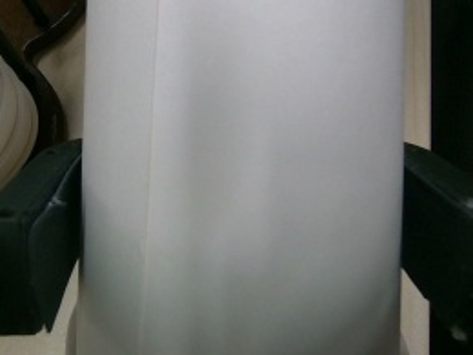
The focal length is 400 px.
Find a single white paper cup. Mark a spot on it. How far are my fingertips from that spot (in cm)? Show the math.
Where the fingertips would meet: pixel (226, 162), depth ~ 11.4 cm
Single white paper cup: pixel (244, 101), depth ~ 5.9 cm
Forward = object depth - fingertip depth = 5.9 - 11.4 = -5.5 cm
Right of the fingertips ~ -0.2 cm
Down from the fingertips ~ -1.3 cm
Distance = sqrt(forward**2 + right**2 + down**2) = sqrt((-5.5)**2 + (-0.2)**2 + (-1.3)**2) = 5.7 cm
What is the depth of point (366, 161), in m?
0.06
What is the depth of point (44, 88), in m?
0.20
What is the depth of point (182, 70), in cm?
6.0
